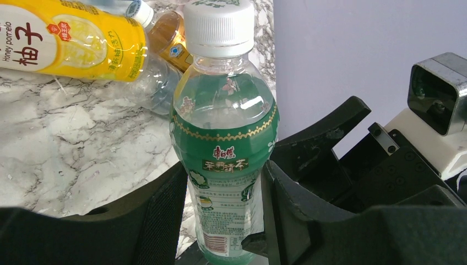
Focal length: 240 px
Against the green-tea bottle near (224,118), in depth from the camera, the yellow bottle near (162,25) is farther.
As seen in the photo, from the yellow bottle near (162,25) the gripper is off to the right.
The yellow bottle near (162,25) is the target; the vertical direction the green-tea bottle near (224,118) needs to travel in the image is up.
